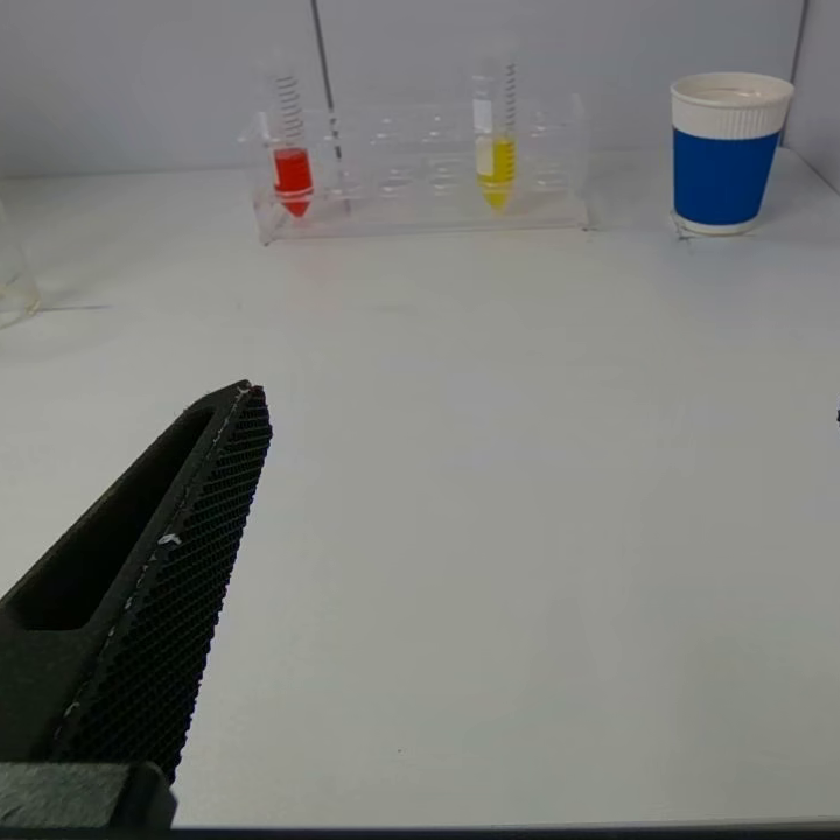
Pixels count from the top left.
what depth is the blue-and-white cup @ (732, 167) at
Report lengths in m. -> 0.489m
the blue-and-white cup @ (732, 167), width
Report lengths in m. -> 0.064m
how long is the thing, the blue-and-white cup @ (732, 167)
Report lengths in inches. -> 4.3in
